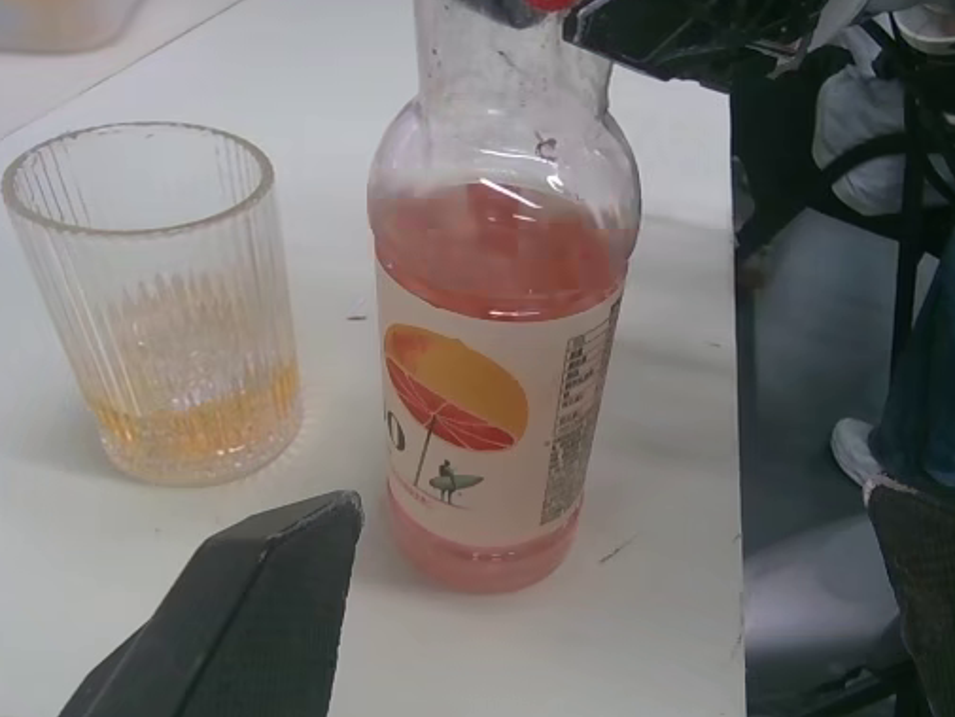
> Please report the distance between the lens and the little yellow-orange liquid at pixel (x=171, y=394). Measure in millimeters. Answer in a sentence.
The range from the camera to the little yellow-orange liquid at pixel (x=171, y=394) is 214 mm.
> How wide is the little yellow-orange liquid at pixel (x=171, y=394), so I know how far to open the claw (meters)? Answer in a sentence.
The little yellow-orange liquid at pixel (x=171, y=394) measures 0.06 m across.
